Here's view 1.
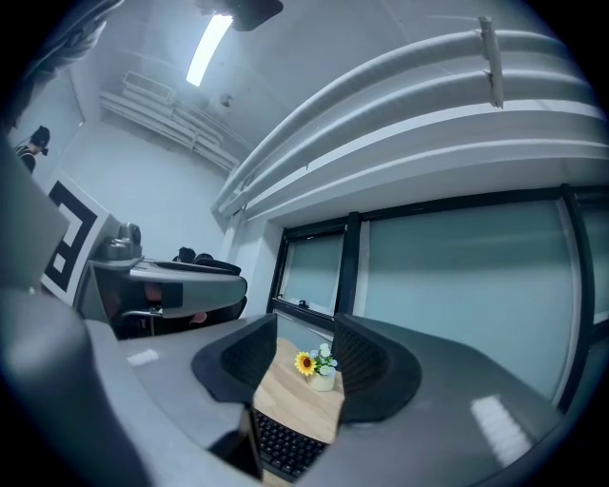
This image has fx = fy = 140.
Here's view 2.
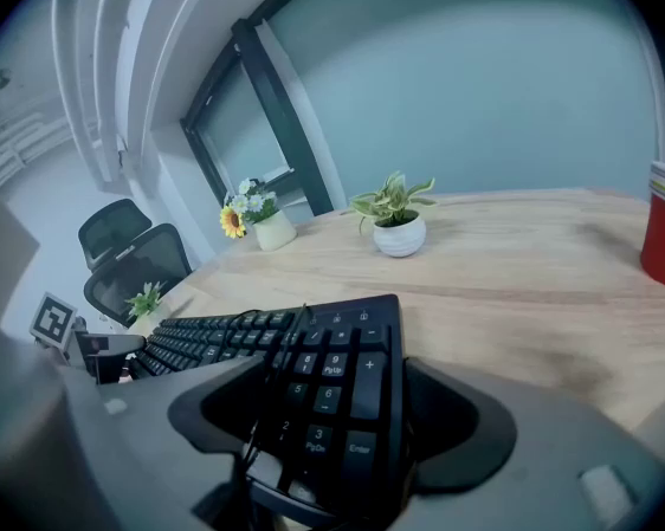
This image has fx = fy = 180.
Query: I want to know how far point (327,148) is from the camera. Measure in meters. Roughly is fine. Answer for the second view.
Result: about 0.8 metres
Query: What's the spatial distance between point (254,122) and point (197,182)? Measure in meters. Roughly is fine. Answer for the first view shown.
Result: about 1.3 metres
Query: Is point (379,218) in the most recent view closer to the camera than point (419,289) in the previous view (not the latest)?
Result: yes
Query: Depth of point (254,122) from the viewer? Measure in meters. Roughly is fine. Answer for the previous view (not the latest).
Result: about 1.7 metres
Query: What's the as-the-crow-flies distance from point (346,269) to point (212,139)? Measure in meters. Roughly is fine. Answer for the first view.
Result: about 2.5 metres
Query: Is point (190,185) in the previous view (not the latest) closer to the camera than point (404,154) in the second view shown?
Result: no
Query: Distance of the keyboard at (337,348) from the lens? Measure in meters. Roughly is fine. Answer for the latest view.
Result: about 0.1 metres
